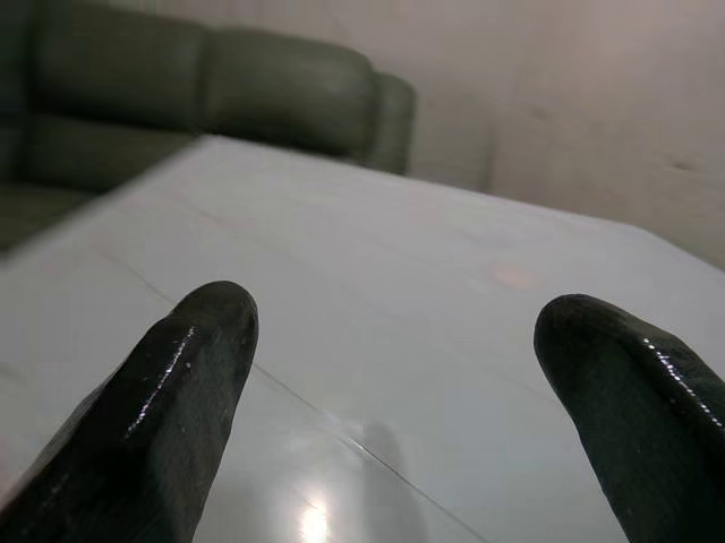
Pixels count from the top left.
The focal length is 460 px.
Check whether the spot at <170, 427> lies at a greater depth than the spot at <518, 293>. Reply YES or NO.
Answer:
NO
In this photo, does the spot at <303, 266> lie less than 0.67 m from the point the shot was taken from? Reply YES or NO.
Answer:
YES
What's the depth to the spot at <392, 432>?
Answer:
0.214 m
